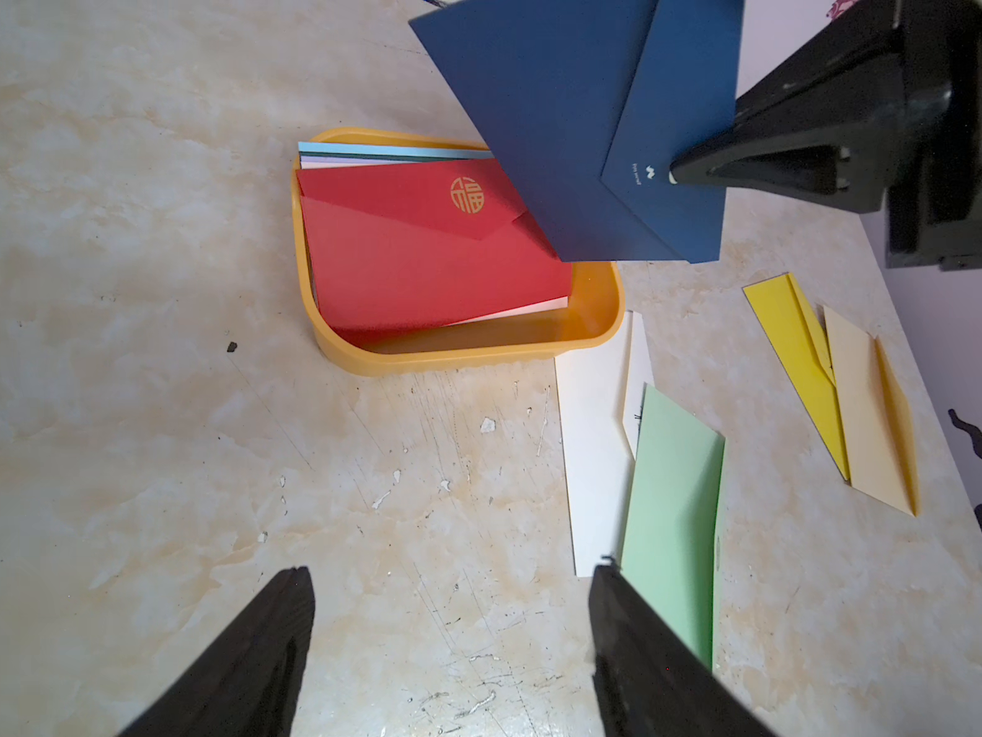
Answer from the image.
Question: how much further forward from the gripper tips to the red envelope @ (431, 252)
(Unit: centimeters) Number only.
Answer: 22.2

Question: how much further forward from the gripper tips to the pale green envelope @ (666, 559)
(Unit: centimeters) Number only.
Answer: 17.1

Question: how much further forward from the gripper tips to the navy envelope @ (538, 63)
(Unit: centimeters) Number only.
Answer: 16.0

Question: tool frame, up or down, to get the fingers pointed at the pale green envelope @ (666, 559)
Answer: down

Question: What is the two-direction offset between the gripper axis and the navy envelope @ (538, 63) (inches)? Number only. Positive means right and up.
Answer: 1.7, 4.5

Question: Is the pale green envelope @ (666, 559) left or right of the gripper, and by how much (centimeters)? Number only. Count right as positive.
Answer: 18.4

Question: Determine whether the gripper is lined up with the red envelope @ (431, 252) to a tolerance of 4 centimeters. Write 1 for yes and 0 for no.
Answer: 1

